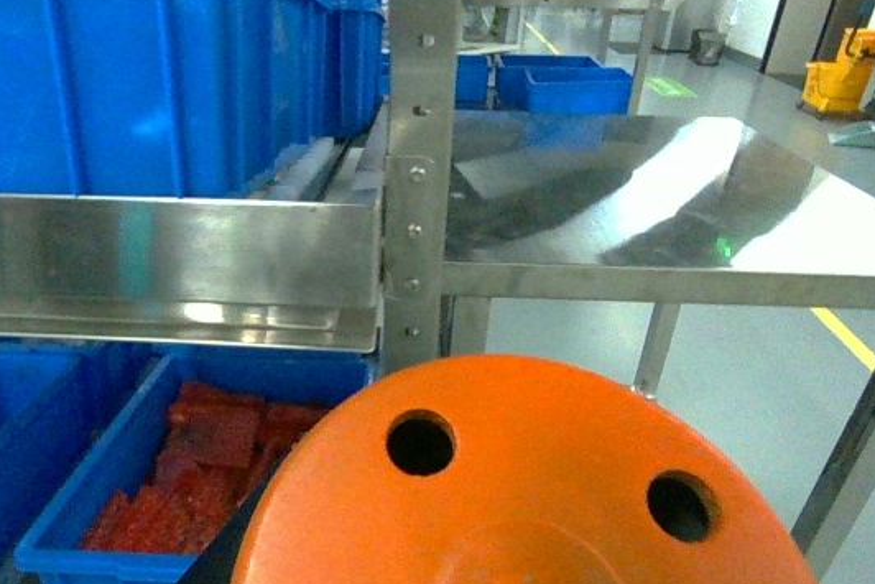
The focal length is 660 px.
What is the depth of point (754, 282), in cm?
64.2
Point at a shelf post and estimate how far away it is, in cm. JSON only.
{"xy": [421, 139], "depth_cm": 50.9}
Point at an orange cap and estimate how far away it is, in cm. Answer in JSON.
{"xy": [537, 568], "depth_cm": 7.5}
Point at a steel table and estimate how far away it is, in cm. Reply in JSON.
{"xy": [653, 208], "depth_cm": 77.6}
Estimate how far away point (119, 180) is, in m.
0.412
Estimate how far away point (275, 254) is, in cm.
41.1
